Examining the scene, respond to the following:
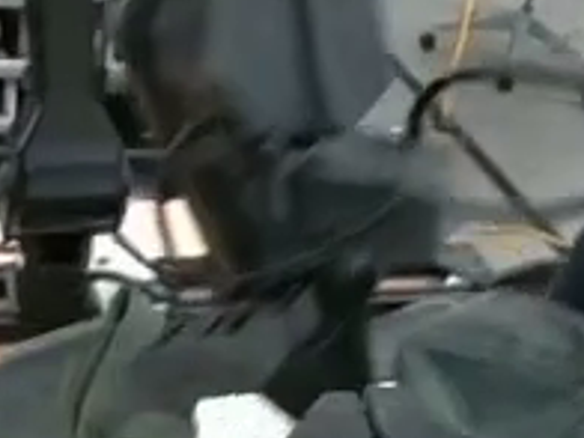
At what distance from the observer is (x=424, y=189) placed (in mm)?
366

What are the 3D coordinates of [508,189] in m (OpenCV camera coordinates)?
(0.617, -0.084, 2.796)

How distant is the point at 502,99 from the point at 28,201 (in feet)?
9.535

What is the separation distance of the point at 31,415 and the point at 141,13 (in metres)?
0.346

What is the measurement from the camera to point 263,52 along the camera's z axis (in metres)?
0.310

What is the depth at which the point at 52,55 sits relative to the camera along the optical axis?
0.606 meters

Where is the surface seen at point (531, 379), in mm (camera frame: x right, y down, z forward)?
(100, 68, 404)

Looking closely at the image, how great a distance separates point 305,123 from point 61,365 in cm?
36.8

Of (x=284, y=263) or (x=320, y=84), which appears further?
(x=284, y=263)

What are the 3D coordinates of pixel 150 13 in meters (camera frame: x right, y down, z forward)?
(-0.051, -0.073, 0.344)

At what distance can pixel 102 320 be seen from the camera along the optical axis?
2.127 ft

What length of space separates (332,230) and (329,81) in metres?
0.070

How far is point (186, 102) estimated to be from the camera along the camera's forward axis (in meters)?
0.344

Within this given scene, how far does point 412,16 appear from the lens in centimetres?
377.4

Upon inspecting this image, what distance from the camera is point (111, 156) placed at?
25.01 inches

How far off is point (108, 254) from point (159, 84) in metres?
0.439

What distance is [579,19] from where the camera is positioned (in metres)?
3.962

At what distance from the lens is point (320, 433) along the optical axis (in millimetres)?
91

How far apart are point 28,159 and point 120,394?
0.546 feet
